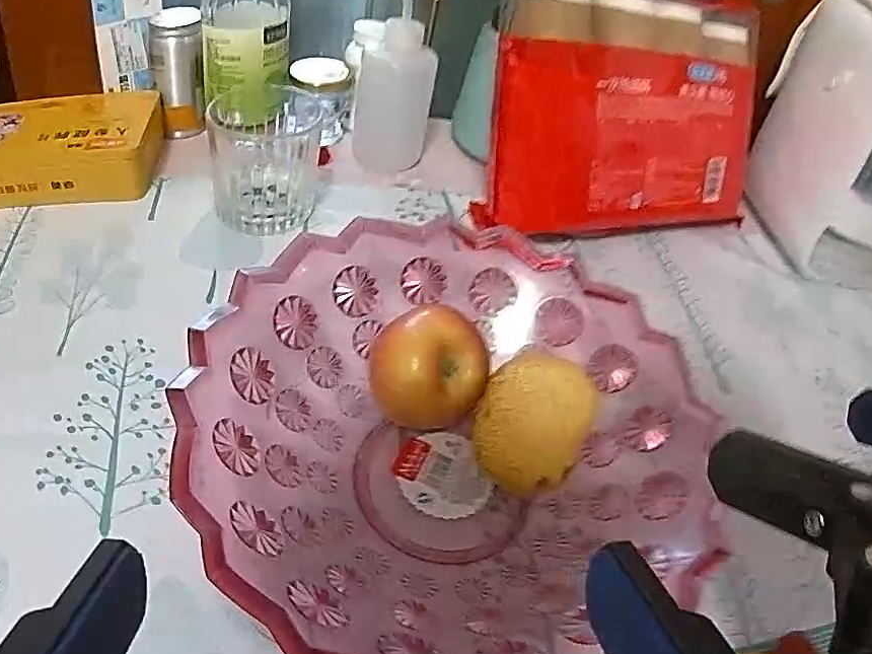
The yellow box at (49, 150) should sit in the middle of the final image. Trimming is not allowed, only adding canvas: which side, left or right?
Left.
If someone looks at a mirrored copy of this photo, which side, left or right, should they search for the yellow box at (49, 150)?
Right.
